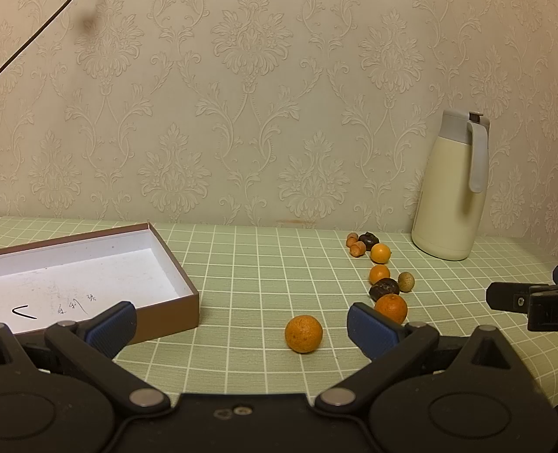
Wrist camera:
**Question:** In this picture, how far from the camera is the brown box @ [60, 281] in millimeters? Leave out the unit.
**Answer:** 372

**Question:** Is the fruits @ [384, 273] located more distant from the camera compared to pixel [242, 353]? Yes or no?
**Answer:** Yes.

**Question:** How far from the orange @ [304, 333] is the brown box @ [60, 281] in millimeters? Leave out the unit.
**Answer:** 334

**Question:** How much distance separates the camera from pixel [509, 257] in millimeters? Leave out the unit.
**Answer:** 585

**Question:** Can you tell me which is farther away, the orange @ [304, 333] or pixel [182, 129]?
**Answer:** pixel [182, 129]

